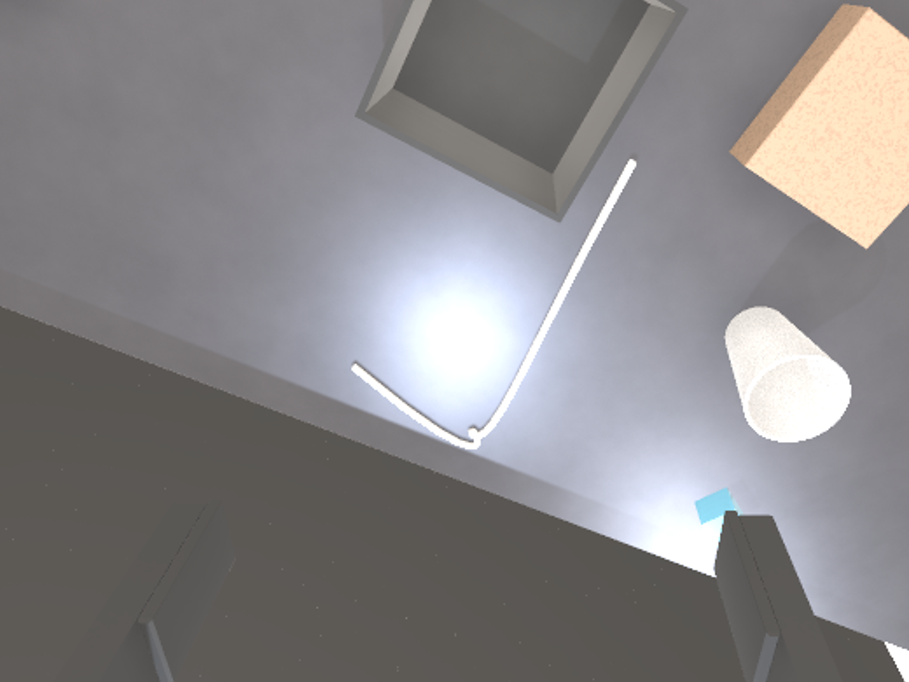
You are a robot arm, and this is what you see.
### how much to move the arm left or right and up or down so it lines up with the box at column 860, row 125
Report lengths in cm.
22.2 cm right and 0.8 cm up

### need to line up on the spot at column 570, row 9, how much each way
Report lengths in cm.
3.4 cm right and 7.4 cm up

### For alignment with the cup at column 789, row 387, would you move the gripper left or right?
Right

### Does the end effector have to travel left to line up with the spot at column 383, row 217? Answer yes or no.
Yes

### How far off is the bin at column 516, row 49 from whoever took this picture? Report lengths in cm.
44.4 cm

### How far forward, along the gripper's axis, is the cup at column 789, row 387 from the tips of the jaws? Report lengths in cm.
33.1 cm

